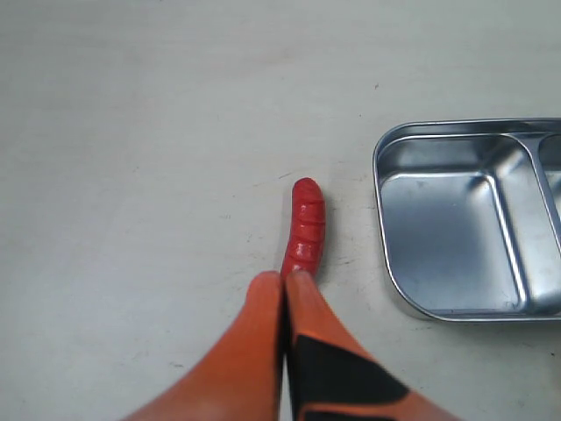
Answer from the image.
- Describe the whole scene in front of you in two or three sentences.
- A red, sausage-like object lies on a pale, wood-like surface, just beyond the tips of my orange and black gripper. To its right is a shiny metal basin or tray with rounded corners, partly cut off by the edge of the view. The rest of the surface is mostly bare.
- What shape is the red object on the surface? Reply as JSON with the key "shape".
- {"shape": "elongated and slightly curved, with a rounded end"}
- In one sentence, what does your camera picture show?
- It shows my orange and black gripper over a pale surface, with a red sausage-shaped item ahead of it and a silvery metal basin or tray on the right.
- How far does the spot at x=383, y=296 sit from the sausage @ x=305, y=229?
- 0.08m
